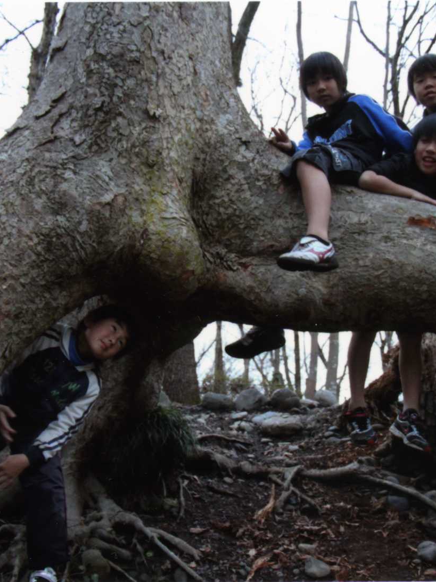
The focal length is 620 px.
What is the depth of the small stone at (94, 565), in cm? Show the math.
Edge pixels: (84, 550), (107, 578)
Actual span ≈ 21.0 cm
Span in the image = √((107 − 84)² + (578 − 550)²) = 36 px
Distance = focal length × actual span ÷ span in the image = 620 × 21.0 ÷ 36 = 361.7 cm
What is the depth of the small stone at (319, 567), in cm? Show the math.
Edge pixels: (304, 568), (331, 568)
Actual span ≈ 17.0 cm
Span in the image = 331 − 304 = 27 px
Distance = focal length × actual span ÷ span in the image = 620 × 17.0 ÷ 27 = 390.4 cm
